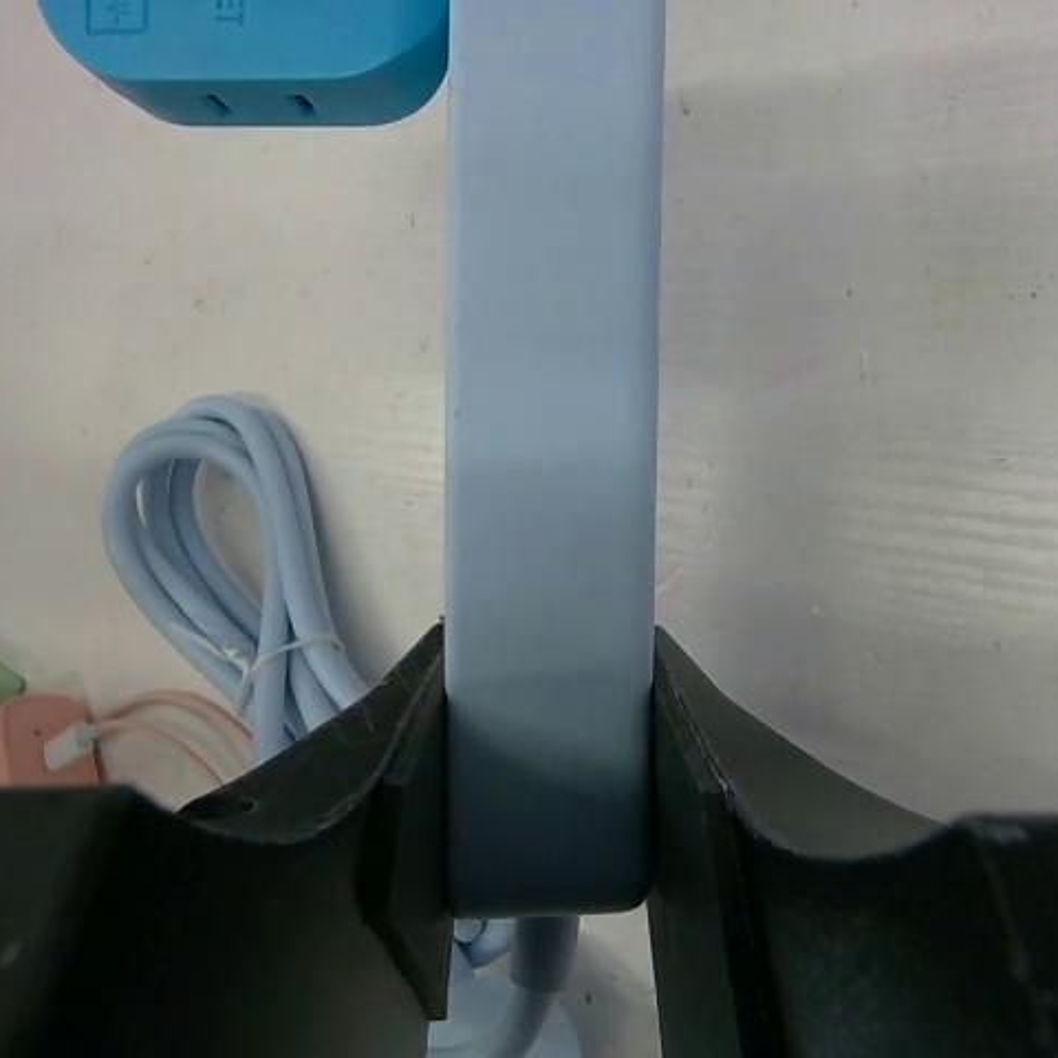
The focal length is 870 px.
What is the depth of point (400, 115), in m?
0.123
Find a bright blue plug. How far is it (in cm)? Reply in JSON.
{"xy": [192, 60], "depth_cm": 11.2}
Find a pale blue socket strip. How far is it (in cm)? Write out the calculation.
Pixel: (554, 78)
Edges: (448, 456), (655, 458)
Size in pixels = sqrt((655 - 448)**2 + (458 - 456)**2) = 207 px
Physical size ~ 2.6 cm
Depth = focal length * physical size / size in pixels = 870 * 2.6 / 207 = 10.9 cm
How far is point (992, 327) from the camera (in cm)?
17.3
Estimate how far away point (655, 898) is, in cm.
11.8
